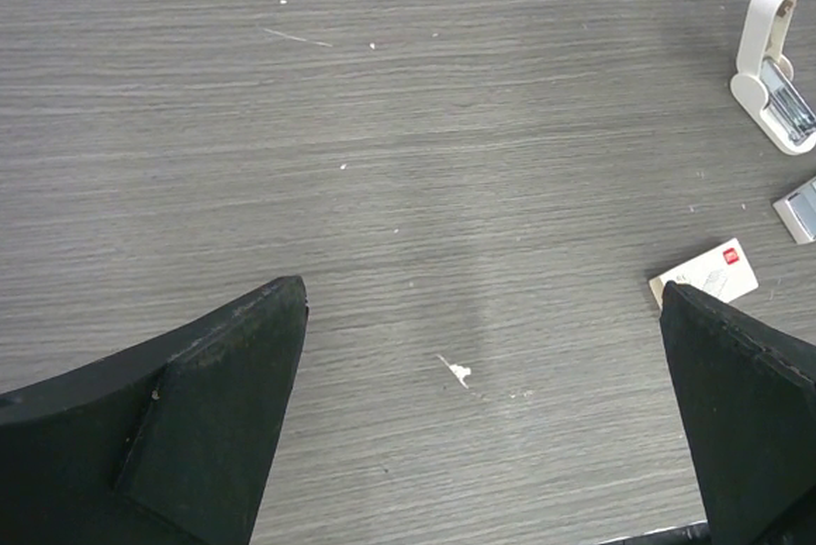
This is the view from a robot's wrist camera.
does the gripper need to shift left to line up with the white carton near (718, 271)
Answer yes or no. no
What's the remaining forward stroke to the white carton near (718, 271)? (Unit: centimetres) 11.4 cm from the fingertips.
